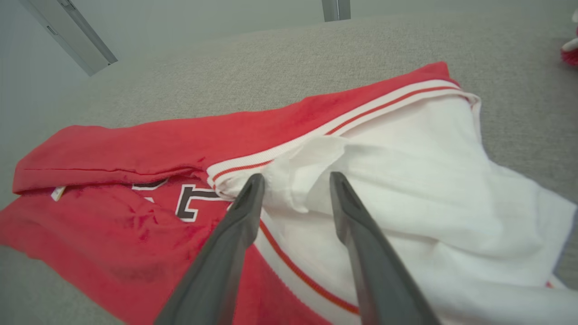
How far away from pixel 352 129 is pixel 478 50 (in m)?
0.151

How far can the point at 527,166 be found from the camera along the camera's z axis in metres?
0.116

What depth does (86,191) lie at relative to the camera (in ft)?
0.629

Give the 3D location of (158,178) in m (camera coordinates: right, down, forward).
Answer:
(-0.102, 0.012, 0.172)

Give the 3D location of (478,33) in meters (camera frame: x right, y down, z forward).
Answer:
(0.175, -0.120, 0.201)

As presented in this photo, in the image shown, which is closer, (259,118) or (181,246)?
(181,246)

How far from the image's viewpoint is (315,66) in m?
0.226

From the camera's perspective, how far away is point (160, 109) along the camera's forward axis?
0.256 meters

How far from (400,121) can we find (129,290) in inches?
7.55

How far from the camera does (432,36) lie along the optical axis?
0.708 feet

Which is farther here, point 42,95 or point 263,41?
point 42,95

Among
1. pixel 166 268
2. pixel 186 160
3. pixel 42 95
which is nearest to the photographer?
pixel 166 268

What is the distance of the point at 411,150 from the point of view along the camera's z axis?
11.8 centimetres

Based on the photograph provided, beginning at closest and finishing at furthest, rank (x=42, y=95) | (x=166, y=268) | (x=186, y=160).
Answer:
1. (x=166, y=268)
2. (x=186, y=160)
3. (x=42, y=95)

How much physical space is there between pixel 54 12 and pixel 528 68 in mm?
1326

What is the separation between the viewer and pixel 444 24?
8.95 inches

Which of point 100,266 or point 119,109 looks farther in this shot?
point 119,109

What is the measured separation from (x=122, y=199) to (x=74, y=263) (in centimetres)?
5.3

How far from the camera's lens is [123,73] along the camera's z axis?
0.402 metres

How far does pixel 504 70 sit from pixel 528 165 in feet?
0.296

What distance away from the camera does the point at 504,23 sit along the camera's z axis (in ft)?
0.670

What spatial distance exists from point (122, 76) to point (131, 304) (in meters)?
0.412

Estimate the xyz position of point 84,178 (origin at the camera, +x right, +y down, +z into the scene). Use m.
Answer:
(-0.181, 0.014, 0.190)
